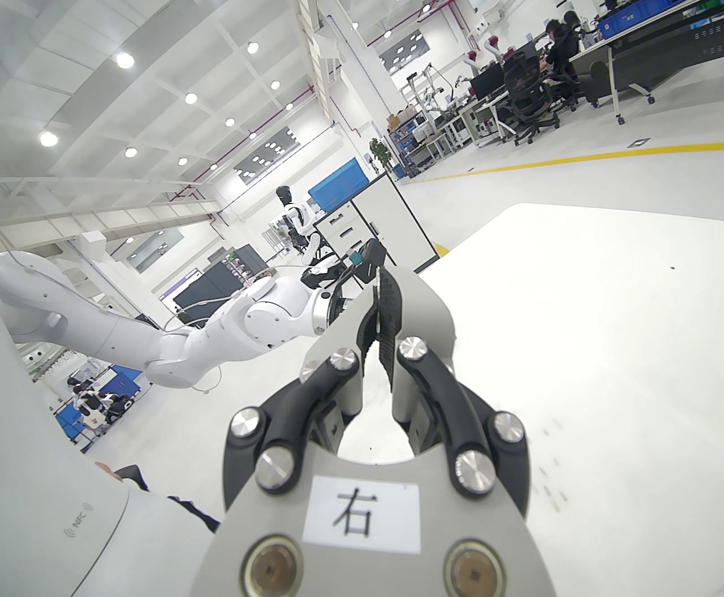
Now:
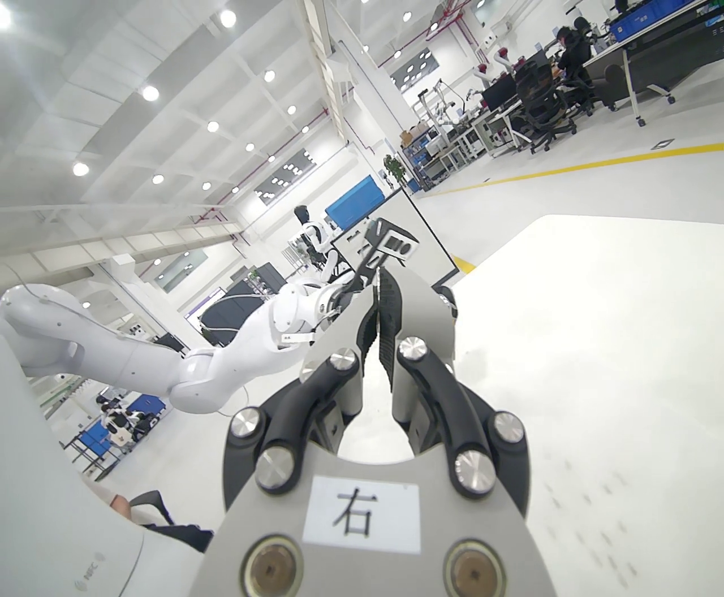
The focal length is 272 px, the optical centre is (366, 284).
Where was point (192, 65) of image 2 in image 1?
[171, 32]
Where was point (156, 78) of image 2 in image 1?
[132, 45]
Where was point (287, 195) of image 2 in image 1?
[268, 175]
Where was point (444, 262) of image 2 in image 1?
[425, 249]
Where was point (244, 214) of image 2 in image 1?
[223, 193]
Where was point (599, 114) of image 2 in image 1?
[582, 110]
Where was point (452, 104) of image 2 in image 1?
[441, 90]
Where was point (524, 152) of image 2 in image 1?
[508, 144]
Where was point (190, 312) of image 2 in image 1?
[165, 293]
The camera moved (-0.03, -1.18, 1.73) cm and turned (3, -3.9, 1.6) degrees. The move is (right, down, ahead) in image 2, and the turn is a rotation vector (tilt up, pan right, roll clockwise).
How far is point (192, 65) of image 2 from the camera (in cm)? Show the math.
In image 1: (171, 32)
Lens distortion: too large to triangulate
Depth by eye ≈ 311.4 cm
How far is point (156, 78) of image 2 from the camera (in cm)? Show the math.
In image 1: (132, 45)
Lens distortion: too large to triangulate
Depth by eye ≈ 291.7 cm
